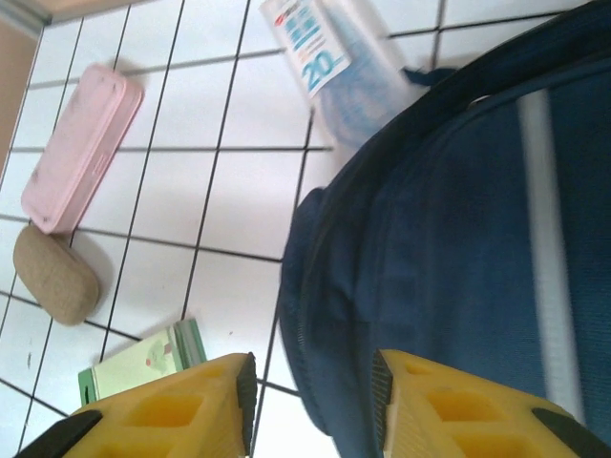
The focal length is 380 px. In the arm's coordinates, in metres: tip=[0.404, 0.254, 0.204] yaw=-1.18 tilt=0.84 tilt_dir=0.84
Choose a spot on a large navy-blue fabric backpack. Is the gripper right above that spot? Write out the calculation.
Large navy-blue fabric backpack: at (452, 248)
Spot straight below the gripper: (432, 348)
Gap right in the picture ≈ 0.028 m
Gap up in the picture ≈ 0.050 m
Picture right, in the arm's axes = (cos(yaw), sin(yaw)) = (cos(-1.18), sin(-1.18)) = (0.381, -0.925)
Picture up, in the arm's axes = (-sin(yaw), cos(yaw)) = (0.925, 0.381)
Move = gap right · picture right + gap up · picture up = 0.028 · (0.381, -0.925) + 0.050 · (0.925, 0.381) = (0.057, -0.007) m
Target = tip + move = (0.404, 0.254) + (0.057, -0.007) = (0.461, 0.247) m
Distance to move = √(0.057² + (-0.007)²) = 0.057 m
Lined up (within 0.02 m)? 0.057 ≥ 0.02, so no
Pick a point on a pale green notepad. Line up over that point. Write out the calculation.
Pale green notepad: at (175, 348)
Spot straight below the gripper: (432, 348)
Gap right in the picture ≈ -0.215 m
Gap up in the picture ≈ 0.000 m
Picture right, in the arm's axes = (cos(yaw), sin(yaw)) = (cos(-1.18), sin(-1.18)) = (0.381, -0.925)
Picture up, in the arm's axes = (-sin(yaw), cos(yaw)) = (0.925, 0.381)
Move = gap right · picture right + gap up · picture up = -0.215 · (0.381, -0.925) + 0.000 · (0.925, 0.381) = (-0.082, 0.199) m
Target = tip + move = (0.404, 0.254) + (-0.082, 0.199) = (0.322, 0.453) m
Distance to move = √((-0.082)² + 0.199²) = 0.215 m
Lined up before moving (within 0.02 m)? 0.215 ≥ 0.02, so no
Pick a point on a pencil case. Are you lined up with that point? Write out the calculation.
Pencil case: at (92, 126)
Spot straight below the gripper: (432, 348)
Gap right in the picture ≈ -0.341 m
Gap up in the picture ≈ 0.242 m
Picture right, in the arm's axes = (cos(yaw), sin(yaw)) = (cos(-1.18), sin(-1.18)) = (0.381, -0.925)
Picture up, in the arm's axes = (-sin(yaw), cos(yaw)) = (0.925, 0.381)
Move = gap right · picture right + gap up · picture up = -0.341 · (0.381, -0.925) + 0.242 · (0.925, 0.381) = (0.094, 0.408) m
Target = tip + move = (0.404, 0.254) + (0.094, 0.408) = (0.498, 0.662) m
Distance to move = √(0.094² + 0.408²) = 0.419 m
Lined up (within 0.02 m)? 0.419 ≥ 0.02, so no
